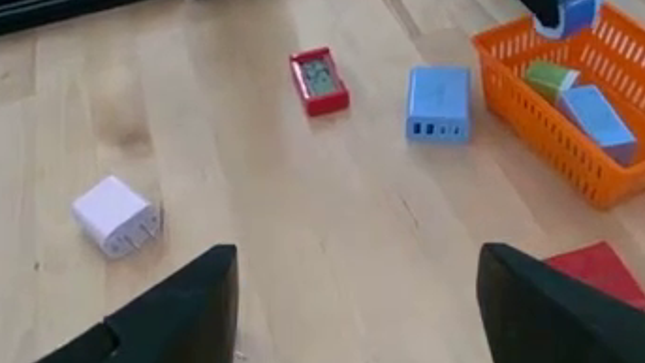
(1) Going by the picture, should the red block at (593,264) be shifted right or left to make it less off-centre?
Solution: left
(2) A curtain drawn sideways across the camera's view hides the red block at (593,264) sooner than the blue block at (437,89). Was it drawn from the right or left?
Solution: right
